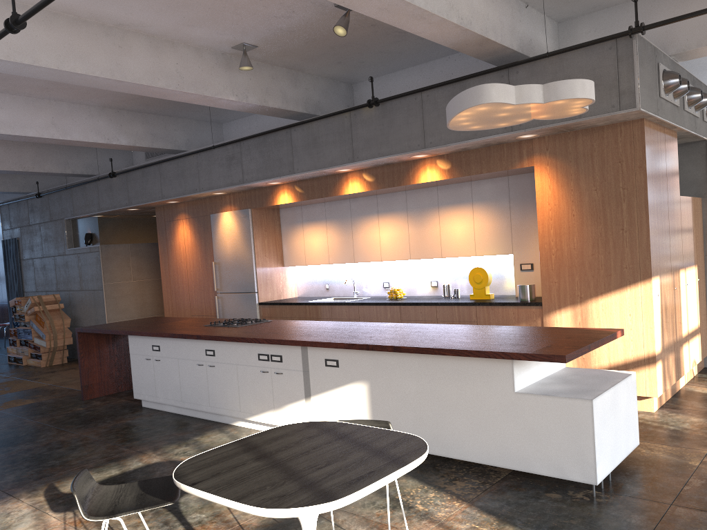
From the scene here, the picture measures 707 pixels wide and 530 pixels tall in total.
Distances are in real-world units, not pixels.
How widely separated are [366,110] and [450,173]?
1178 mm

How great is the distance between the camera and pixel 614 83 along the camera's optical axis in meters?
5.18

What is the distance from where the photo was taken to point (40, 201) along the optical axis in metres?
12.3

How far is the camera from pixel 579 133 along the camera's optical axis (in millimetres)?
5882

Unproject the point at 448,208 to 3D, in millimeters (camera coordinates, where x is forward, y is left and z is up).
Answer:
(7529, -848, 858)

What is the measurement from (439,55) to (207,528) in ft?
18.9

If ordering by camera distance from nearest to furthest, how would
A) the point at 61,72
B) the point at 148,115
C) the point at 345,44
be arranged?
the point at 61,72
the point at 345,44
the point at 148,115

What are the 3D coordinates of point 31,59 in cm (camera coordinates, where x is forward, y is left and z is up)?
(515, 293, 184)

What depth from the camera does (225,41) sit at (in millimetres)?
6324

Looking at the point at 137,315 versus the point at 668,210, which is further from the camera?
the point at 137,315

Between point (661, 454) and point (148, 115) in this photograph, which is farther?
point (148, 115)

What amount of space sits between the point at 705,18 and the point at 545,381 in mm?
3815

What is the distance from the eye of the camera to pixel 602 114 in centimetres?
526

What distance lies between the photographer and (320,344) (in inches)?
204

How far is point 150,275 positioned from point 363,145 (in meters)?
6.53

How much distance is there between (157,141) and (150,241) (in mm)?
3259

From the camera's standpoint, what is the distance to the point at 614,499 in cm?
392

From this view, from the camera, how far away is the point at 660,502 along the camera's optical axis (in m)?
3.83

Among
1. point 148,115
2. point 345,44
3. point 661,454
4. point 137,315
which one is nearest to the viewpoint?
point 661,454

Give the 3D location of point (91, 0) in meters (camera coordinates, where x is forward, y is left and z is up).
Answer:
(5.14, 2.42, 2.34)

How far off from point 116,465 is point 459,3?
4.85m

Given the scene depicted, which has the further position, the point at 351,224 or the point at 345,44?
the point at 351,224

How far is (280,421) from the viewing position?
5771mm
